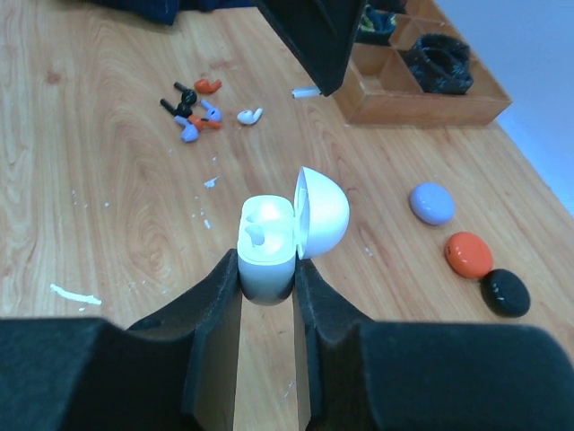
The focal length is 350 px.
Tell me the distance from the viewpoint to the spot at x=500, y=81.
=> Its depth is about 56.4 centimetres.
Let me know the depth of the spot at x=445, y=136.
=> 47.6 centimetres or so.
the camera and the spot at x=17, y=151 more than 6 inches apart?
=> Yep
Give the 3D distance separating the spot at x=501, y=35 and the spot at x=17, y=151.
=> They're about 66.5 centimetres apart.
